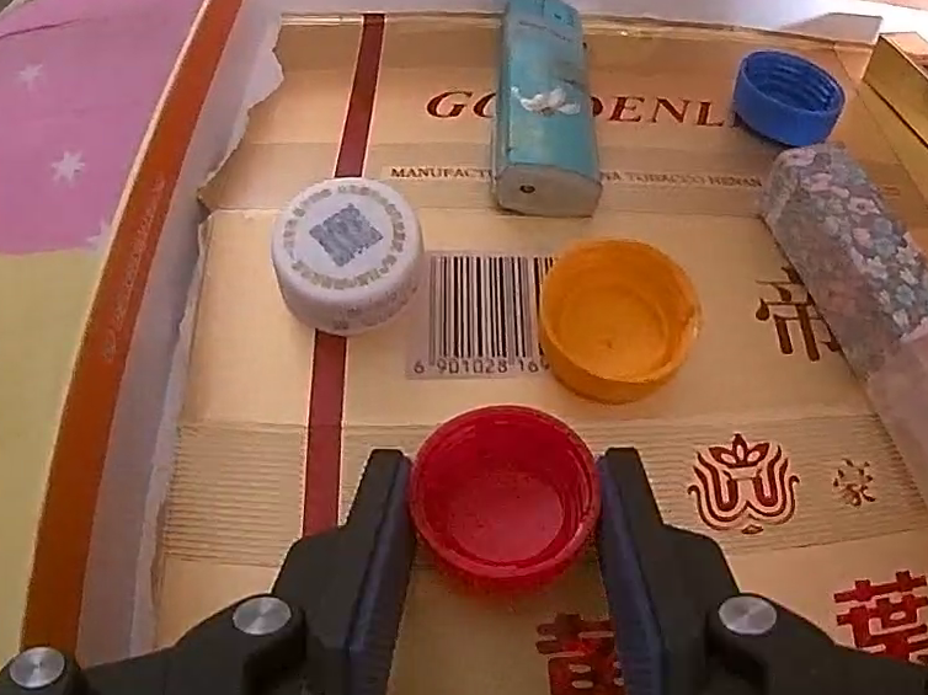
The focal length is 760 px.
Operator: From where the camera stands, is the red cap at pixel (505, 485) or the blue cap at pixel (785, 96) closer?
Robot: red cap
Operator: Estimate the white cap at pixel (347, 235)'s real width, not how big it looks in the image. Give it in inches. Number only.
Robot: 1.1
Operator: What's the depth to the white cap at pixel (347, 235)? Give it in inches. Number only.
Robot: 5.5
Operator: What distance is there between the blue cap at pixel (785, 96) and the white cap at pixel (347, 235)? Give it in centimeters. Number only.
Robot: 12.4
